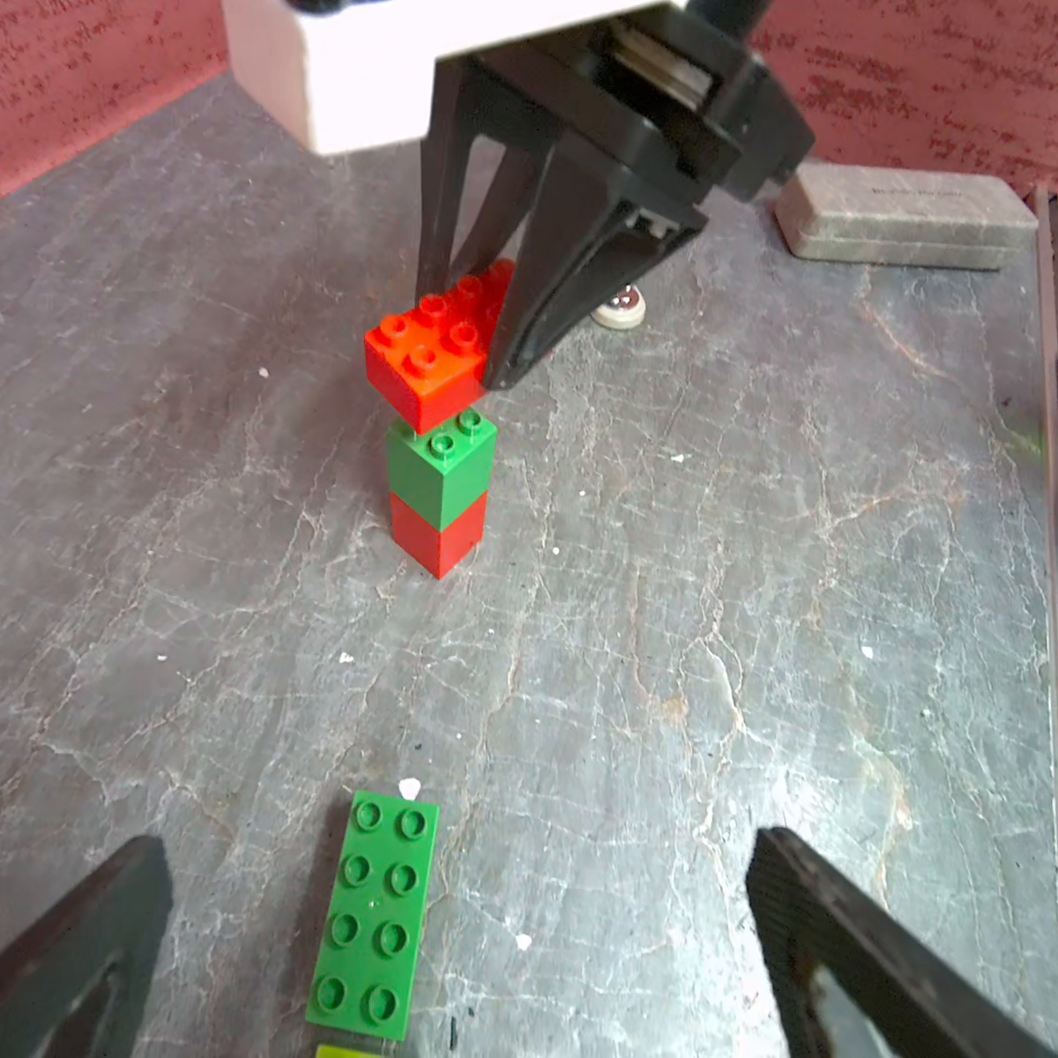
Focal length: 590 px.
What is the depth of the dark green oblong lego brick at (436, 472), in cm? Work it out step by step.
True span ≈ 4.3 cm
Endpoints: (390, 480), (492, 463)
Apparent span = √((492 - 390)² + (480 - 463)²) = 103 px
Distance = focal length × true span / apparent span = 590 × 4.3 / 103 = 24.6 cm
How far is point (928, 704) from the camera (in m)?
0.26
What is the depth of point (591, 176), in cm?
14.6
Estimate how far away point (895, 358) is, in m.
0.39
